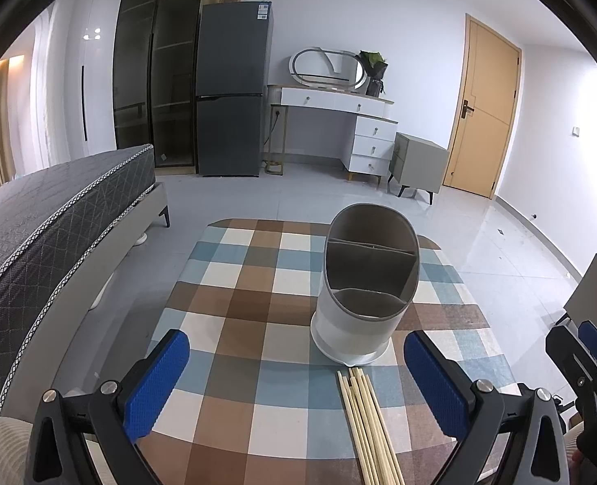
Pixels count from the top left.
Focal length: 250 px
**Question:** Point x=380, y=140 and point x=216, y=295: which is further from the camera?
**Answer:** point x=380, y=140

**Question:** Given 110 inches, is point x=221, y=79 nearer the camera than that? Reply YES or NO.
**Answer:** YES

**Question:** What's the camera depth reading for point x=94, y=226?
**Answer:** 24.2 inches

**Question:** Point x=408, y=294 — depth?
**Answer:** 10.0 inches

